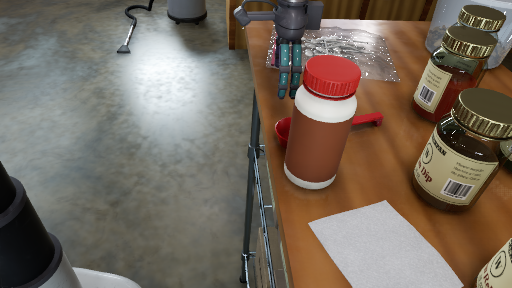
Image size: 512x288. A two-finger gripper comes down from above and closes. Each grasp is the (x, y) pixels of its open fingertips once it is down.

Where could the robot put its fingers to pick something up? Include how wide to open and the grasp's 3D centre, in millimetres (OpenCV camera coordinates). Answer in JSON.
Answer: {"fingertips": [[287, 88], [366, 105]], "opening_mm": 79, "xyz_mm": [70, -47, 352]}

